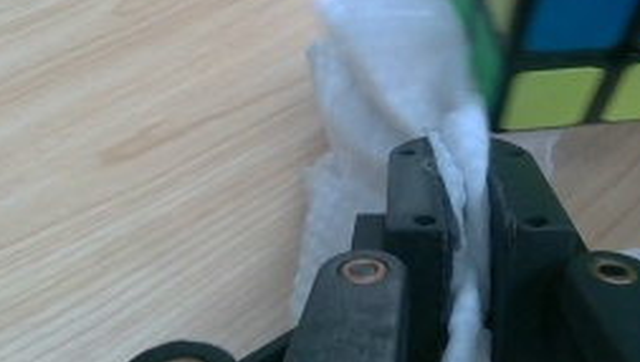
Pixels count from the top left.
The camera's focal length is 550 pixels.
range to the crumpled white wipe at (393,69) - 10 centimetres
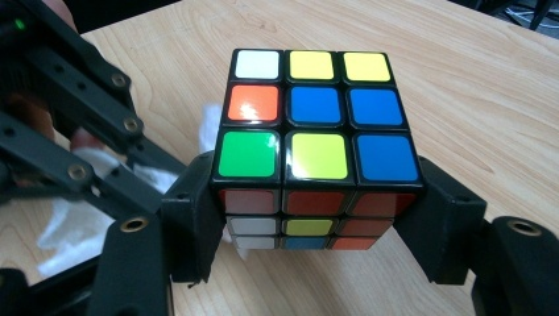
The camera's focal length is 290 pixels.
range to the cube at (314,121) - 7 centimetres
